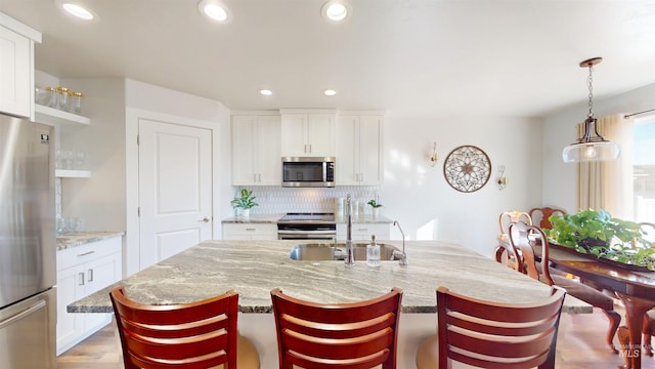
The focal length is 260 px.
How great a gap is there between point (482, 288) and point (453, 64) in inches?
74.4

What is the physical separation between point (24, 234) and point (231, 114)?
257 cm

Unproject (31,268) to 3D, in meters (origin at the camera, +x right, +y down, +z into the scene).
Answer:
(-1.81, 0.51, 1.57)

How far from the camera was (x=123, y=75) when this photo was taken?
2.47 meters

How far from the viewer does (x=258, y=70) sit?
92.5 inches

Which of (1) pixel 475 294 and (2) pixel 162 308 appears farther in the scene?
(1) pixel 475 294

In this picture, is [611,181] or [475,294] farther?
[611,181]

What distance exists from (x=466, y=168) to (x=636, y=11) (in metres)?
2.73

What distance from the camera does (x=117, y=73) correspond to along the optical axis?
2414 millimetres

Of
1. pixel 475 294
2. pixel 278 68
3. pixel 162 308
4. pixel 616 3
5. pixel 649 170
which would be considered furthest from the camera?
pixel 649 170

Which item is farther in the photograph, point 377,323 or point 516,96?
point 516,96

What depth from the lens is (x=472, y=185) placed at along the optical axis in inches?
163

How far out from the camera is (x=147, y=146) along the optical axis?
8.92 ft

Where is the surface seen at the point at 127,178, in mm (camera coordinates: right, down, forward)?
(-1995, -56, 2557)

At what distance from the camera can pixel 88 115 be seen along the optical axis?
253 cm

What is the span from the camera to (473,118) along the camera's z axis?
411cm

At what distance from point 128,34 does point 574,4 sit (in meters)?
2.82

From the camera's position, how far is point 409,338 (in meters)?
1.22

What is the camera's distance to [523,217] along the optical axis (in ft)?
12.3

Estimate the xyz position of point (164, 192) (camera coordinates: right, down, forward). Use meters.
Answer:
(-1.81, 0.09, 2.85)

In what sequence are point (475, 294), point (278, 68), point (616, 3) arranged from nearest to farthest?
point (475, 294)
point (616, 3)
point (278, 68)

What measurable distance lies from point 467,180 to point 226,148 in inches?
147

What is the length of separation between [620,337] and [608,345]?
385 millimetres
